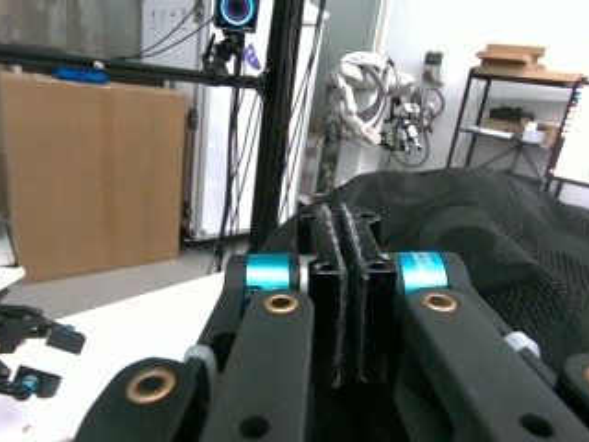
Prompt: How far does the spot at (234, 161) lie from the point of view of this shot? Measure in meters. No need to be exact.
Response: 1.40 meters

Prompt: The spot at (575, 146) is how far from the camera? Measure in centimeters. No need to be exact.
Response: 152 centimeters

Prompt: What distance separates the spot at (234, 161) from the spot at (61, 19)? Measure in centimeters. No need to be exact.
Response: 171 centimeters

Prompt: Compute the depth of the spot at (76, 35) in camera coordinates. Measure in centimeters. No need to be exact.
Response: 235 centimeters

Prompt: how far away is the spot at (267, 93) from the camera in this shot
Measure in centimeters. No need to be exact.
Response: 146 centimeters

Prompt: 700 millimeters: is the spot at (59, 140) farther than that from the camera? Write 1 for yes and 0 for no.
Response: 1

